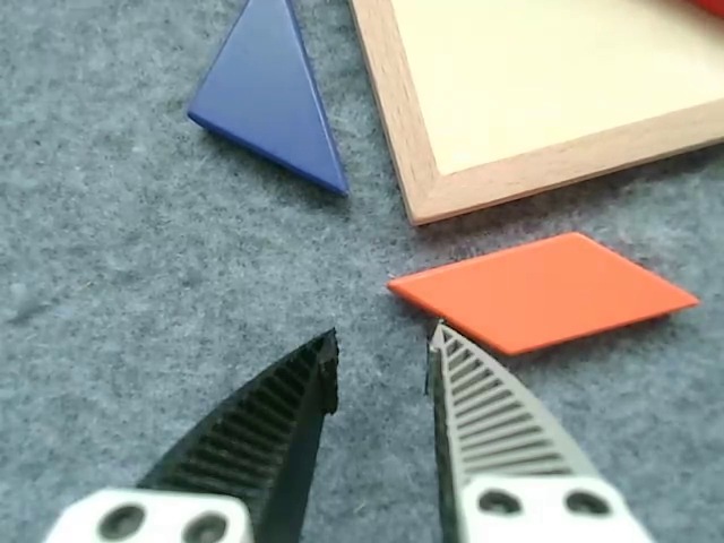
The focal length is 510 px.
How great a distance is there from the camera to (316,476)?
0.132 m

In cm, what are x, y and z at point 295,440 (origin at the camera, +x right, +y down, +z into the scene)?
(-1.2, 3.1, 9.3)

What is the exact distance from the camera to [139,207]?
0.138 metres

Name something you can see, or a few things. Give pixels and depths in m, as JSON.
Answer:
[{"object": "dark blue triangle", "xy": [273, 95], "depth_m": 0.130}, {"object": "orange parallelogram", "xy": [543, 292], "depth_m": 0.123}]

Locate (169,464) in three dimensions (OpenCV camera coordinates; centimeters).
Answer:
(-3.1, 3.2, 8.4)

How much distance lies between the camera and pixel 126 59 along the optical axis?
0.465ft

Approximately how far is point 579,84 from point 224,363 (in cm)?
11.8

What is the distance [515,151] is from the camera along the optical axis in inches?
5.24

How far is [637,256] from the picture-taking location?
0.132m

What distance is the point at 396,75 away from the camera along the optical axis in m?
0.131

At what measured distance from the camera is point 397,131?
0.129m

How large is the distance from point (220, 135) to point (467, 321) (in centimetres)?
8.2

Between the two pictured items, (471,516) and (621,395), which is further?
(621,395)

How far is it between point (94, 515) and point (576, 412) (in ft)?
0.358

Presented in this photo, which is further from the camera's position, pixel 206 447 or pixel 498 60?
pixel 498 60

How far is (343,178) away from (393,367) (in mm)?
50

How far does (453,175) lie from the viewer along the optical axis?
0.417ft
